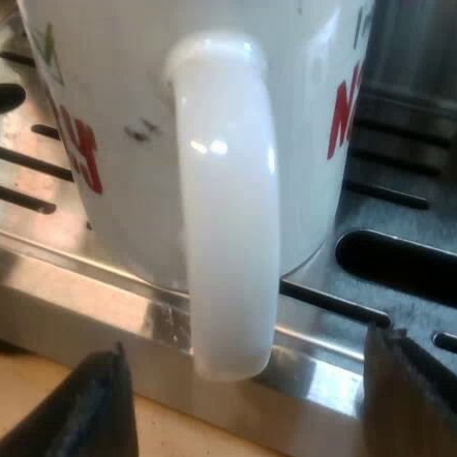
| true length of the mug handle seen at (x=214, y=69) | 0.07 m. |
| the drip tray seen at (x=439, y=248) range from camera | 0.19 m. |
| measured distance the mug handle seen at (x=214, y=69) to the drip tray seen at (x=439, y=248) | 0.11 m. |
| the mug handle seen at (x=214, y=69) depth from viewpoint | 0.11 m. |
